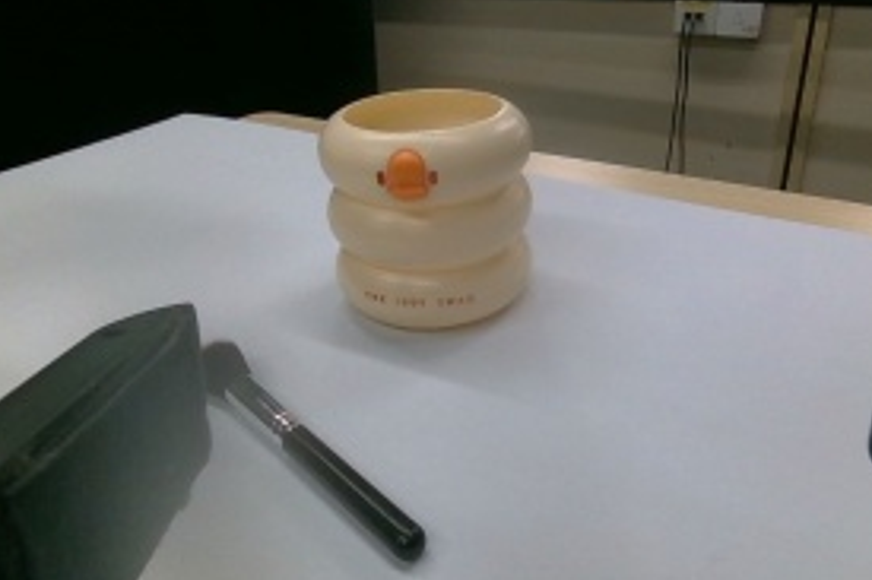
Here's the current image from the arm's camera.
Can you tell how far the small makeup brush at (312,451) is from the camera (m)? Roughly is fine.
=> Close to 0.25 m.
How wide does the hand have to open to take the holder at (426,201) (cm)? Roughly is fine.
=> Just about 10 cm.
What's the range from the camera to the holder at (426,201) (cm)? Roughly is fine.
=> Roughly 30 cm from the viewpoint.
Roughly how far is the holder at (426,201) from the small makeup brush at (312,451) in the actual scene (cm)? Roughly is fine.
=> That's roughly 11 cm.
